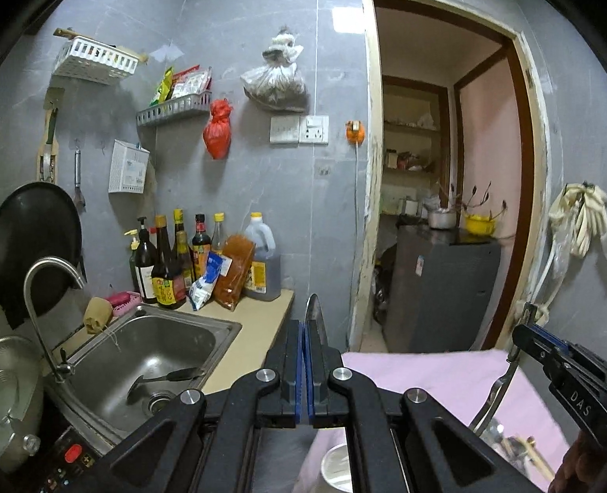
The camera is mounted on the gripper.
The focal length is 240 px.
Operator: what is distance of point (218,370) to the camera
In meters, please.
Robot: 0.404 meters, roughly.
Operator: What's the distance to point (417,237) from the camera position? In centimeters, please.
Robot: That's 120.7 centimeters.
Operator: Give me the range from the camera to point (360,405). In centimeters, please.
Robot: The depth is 5.9 centimeters.
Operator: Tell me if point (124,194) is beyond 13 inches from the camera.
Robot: Yep
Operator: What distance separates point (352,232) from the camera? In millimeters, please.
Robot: Somewhere near 720 millimeters.
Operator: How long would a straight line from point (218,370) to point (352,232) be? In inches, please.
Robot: Estimated: 20.7 inches.
